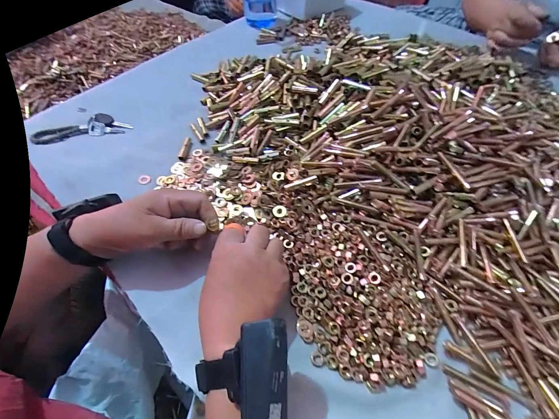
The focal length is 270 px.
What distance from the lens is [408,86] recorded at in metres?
0.39

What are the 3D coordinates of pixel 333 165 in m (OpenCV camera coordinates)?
(0.071, -0.058, 0.359)

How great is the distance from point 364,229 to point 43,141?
491mm

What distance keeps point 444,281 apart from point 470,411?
0.390 feet

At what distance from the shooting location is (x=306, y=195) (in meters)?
0.35

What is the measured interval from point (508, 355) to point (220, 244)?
1.004 ft

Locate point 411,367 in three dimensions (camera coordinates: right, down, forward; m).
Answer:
(0.127, 0.152, 0.263)

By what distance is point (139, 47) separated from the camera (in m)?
0.86

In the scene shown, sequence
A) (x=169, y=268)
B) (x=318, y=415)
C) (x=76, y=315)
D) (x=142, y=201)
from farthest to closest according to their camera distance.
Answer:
(x=76, y=315)
(x=169, y=268)
(x=142, y=201)
(x=318, y=415)

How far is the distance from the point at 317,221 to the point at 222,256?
0.454ft

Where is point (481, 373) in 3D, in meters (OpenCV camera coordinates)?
(0.195, 0.159, 0.264)

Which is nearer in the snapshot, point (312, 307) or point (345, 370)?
point (345, 370)

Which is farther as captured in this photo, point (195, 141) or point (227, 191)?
point (195, 141)

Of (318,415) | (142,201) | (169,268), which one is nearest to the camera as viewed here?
(318,415)

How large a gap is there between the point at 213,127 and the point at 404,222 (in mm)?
332

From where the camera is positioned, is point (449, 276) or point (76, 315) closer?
point (449, 276)

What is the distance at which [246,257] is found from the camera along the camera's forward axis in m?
0.27

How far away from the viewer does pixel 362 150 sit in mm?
359

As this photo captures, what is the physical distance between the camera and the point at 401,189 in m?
0.33

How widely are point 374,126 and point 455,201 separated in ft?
0.46

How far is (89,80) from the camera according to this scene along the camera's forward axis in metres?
0.81

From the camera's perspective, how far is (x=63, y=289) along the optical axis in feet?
1.13

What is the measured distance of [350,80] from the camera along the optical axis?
1.342 feet
